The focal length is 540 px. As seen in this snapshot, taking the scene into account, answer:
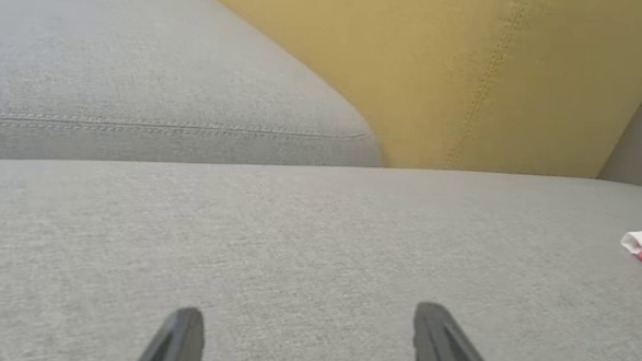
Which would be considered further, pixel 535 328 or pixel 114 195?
pixel 114 195

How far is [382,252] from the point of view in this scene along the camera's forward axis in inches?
10.44

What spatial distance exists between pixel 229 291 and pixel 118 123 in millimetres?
311

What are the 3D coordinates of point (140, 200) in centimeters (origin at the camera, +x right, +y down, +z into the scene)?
(-9.0, 1.0, 26.6)

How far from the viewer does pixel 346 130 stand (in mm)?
614

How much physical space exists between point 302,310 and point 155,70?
39.4 centimetres

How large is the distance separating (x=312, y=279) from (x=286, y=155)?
0.333 meters

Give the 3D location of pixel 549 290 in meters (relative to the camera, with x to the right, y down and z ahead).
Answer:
(0.118, 0.057, 0.273)

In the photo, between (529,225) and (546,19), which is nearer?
(529,225)

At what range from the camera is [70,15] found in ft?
1.918

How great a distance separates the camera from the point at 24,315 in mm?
168

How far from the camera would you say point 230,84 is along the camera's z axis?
56.3 cm

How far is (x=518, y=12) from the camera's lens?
57.4 cm

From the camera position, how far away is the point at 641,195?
0.549 metres

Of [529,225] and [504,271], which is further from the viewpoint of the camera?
[529,225]

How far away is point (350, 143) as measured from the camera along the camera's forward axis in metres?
0.609

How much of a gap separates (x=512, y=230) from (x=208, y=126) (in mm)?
294

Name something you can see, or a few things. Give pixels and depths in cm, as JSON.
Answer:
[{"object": "yellow backrest", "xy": [436, 0], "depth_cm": 63.7}]
